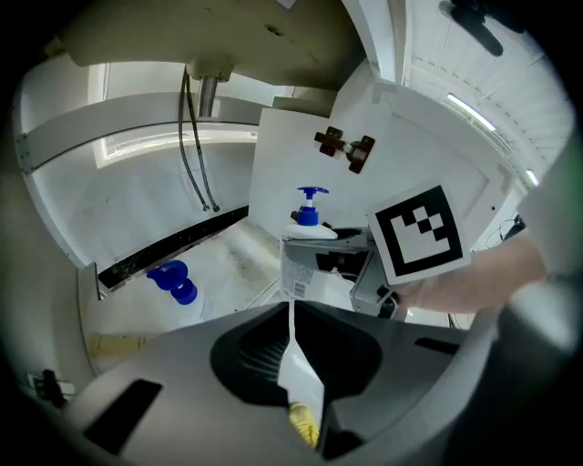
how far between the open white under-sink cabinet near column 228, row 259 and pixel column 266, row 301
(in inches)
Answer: 5.8 in
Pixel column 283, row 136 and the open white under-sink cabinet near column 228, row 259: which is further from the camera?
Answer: the open white under-sink cabinet near column 228, row 259
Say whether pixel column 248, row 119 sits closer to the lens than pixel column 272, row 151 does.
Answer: no
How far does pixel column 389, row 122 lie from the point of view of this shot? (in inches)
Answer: 5.8 in
